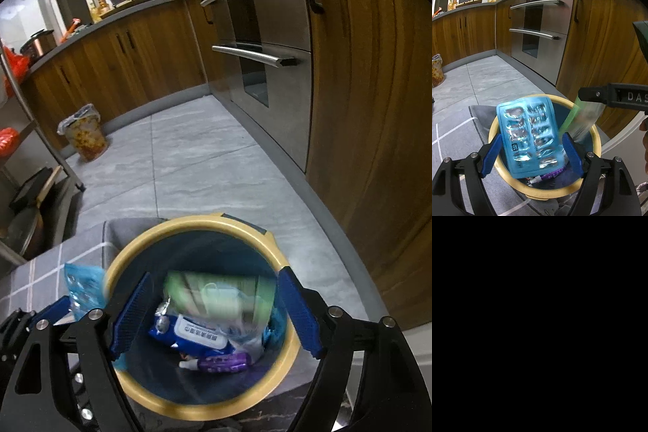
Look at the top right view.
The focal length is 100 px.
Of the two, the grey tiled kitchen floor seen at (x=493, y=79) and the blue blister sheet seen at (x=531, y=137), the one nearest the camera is the blue blister sheet.
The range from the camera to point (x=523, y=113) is twelve centimetres.
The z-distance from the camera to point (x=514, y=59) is eighty-seven centimetres.
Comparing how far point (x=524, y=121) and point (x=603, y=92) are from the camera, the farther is point (x=524, y=121).
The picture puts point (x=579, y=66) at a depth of forty-two centimetres.
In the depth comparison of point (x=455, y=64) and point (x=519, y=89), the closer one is point (x=519, y=89).
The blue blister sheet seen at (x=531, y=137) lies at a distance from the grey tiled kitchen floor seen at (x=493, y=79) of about eighty centimetres.
